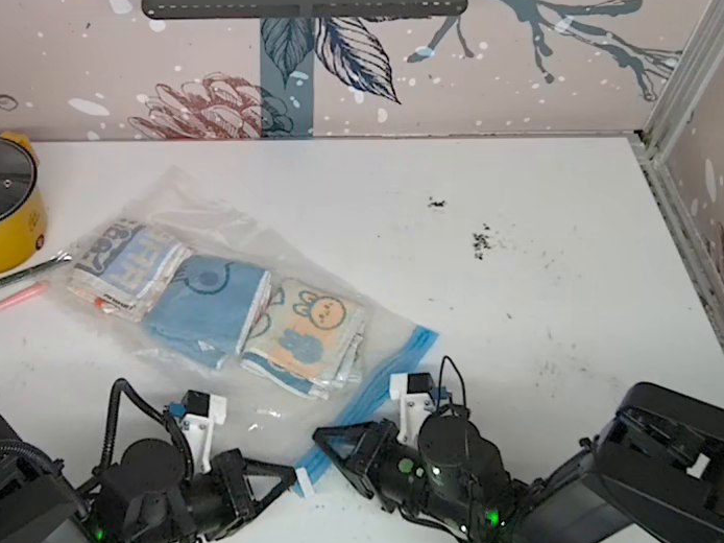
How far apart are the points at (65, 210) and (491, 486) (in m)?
0.730
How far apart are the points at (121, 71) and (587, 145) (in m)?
0.755
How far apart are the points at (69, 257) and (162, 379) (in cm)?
23.6
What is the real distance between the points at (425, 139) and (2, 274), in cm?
70.0
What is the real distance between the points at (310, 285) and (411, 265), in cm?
15.5
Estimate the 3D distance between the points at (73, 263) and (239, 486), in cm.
42.3
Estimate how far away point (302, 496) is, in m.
0.815
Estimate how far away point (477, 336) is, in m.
0.999
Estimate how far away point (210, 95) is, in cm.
121.6
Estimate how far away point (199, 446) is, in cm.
80.3
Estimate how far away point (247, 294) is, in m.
1.005
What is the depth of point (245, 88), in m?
1.208
